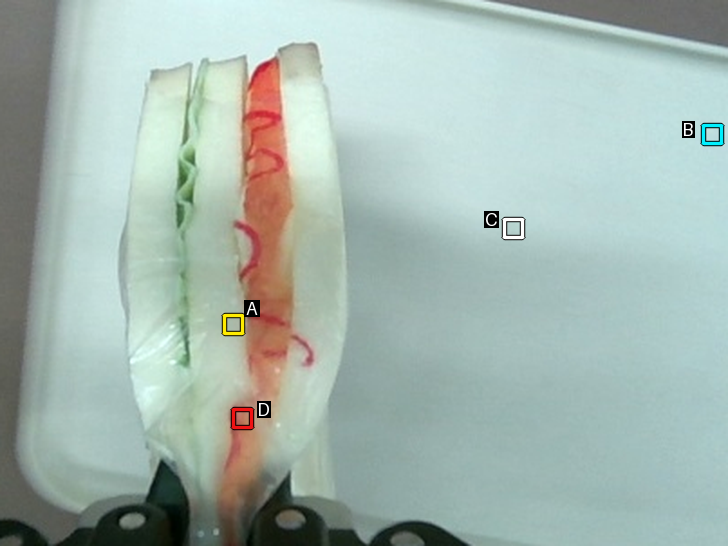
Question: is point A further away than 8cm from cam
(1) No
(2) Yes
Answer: 2

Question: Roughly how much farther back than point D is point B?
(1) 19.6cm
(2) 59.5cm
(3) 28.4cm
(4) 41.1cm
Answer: 1

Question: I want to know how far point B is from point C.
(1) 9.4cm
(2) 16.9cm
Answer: 1

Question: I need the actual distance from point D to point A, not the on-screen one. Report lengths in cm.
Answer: 1.7cm

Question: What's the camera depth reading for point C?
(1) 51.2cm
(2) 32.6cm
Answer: 2

